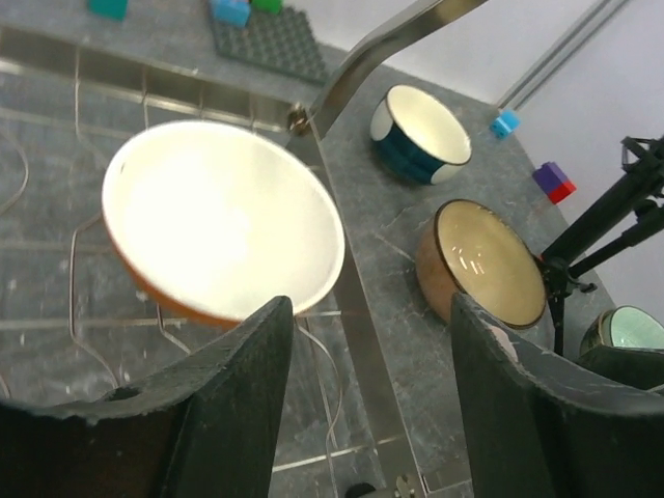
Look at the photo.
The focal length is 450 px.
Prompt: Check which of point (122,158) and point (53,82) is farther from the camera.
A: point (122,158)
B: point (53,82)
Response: B

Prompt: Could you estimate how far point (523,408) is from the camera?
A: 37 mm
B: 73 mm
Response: B

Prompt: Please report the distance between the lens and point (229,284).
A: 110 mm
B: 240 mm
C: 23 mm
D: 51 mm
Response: B

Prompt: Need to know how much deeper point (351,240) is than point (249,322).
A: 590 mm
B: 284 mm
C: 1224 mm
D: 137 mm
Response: B

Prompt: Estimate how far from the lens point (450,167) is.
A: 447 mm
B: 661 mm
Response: A

